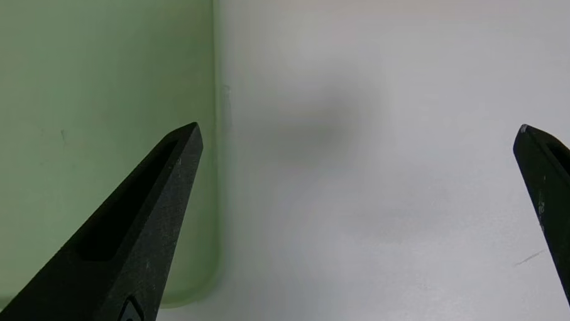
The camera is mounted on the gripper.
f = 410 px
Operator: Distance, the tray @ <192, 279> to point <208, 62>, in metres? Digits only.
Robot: 0.144
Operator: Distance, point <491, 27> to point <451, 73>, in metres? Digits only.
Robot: 0.042
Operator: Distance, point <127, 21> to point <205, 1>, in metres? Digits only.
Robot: 0.055
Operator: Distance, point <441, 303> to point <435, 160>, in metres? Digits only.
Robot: 0.093
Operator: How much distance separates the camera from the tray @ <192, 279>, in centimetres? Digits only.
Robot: 27.2
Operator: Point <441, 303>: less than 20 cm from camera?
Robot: no
